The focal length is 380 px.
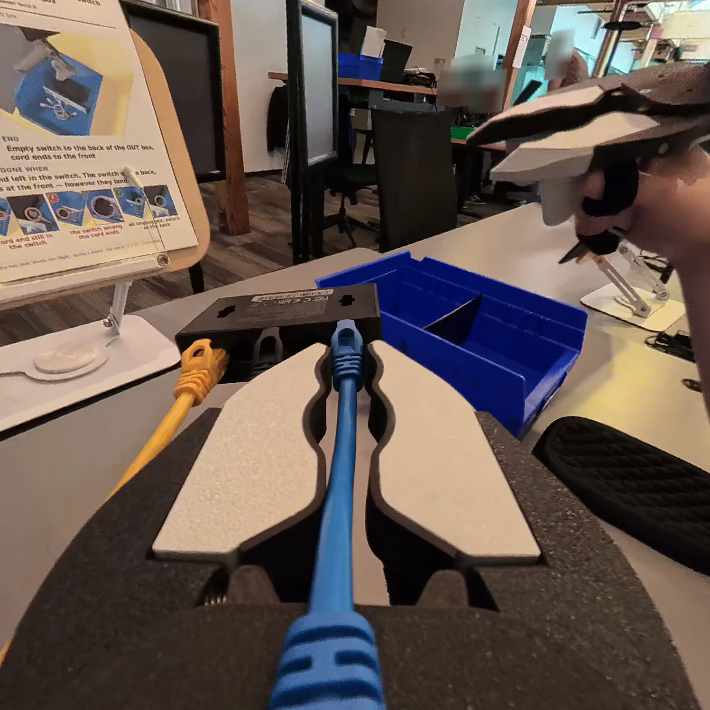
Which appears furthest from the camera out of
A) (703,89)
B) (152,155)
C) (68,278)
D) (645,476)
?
(152,155)

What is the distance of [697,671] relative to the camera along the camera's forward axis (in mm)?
252

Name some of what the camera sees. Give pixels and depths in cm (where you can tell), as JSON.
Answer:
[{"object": "blue cord", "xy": [340, 457]}, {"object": "switch", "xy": [286, 309], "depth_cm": 16.5}]

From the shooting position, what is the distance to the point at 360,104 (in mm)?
2371

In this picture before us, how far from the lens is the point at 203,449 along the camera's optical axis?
0.268 feet

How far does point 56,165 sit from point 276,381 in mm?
390

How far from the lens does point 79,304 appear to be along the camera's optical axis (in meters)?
2.014

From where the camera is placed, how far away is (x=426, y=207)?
55.64 inches

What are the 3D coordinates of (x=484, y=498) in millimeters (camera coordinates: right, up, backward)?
(25, -28, -72)

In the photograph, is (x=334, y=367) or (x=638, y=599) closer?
(x=638, y=599)

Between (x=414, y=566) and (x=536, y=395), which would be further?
(x=536, y=395)

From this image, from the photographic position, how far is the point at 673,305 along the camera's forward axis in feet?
2.896

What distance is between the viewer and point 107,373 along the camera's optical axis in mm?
453

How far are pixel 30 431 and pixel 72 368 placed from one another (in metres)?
0.094

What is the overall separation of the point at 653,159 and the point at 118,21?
47.7cm

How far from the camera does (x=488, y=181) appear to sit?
5048mm

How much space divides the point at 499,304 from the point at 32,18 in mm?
569

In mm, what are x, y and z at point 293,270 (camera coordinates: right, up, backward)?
(-126, 170, -789)
